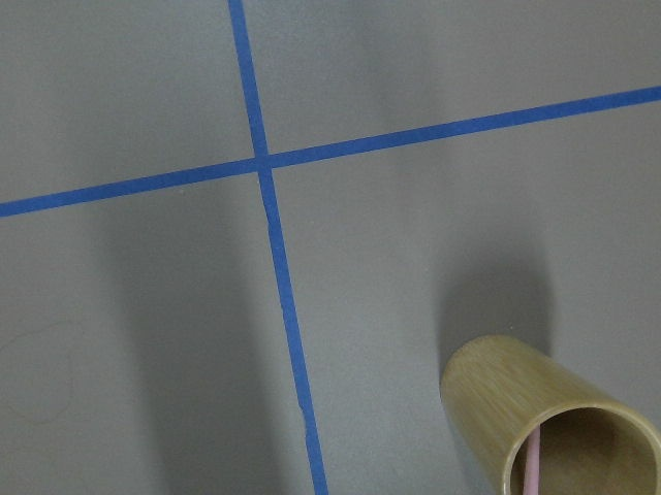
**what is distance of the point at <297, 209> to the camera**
34.2 centimeters

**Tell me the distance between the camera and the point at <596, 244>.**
34.1 centimeters

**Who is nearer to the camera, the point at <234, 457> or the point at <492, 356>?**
the point at <492, 356>

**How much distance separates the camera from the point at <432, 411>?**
35.0 centimeters

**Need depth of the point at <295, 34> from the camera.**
33.4 centimeters

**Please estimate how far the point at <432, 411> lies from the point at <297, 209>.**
17.7 centimeters

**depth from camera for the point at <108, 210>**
34.3 centimeters

